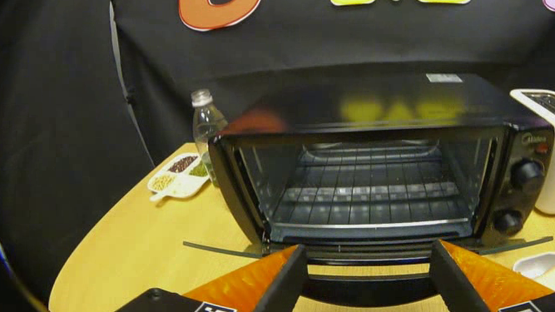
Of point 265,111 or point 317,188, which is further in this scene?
point 317,188

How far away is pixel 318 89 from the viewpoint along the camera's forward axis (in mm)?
343

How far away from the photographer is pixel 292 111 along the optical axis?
270 millimetres

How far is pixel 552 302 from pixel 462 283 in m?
0.044

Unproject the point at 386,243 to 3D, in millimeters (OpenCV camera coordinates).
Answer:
(116, 115, 268)

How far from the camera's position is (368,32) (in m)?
0.517

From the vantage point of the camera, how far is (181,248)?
1.231 ft

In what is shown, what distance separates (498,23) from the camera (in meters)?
0.385

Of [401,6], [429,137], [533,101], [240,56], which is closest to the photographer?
[429,137]

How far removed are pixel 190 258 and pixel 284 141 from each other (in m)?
0.266

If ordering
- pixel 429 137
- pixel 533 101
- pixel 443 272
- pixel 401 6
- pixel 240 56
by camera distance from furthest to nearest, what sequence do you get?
pixel 240 56 > pixel 401 6 > pixel 533 101 > pixel 429 137 > pixel 443 272

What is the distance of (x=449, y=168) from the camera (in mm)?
325

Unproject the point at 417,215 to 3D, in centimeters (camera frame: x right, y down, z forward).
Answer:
(16.4, 8.6, 28.3)

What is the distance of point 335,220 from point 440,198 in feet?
0.465

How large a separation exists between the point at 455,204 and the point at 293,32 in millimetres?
544

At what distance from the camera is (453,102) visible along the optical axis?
20.8cm

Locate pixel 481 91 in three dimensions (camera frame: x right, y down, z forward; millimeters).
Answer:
(226, -86, 228)

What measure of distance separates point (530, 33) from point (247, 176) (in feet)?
2.345

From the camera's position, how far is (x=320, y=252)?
0.976 ft

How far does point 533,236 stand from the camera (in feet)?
0.673

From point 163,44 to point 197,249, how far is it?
65.6 centimetres

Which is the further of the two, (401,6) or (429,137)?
(401,6)
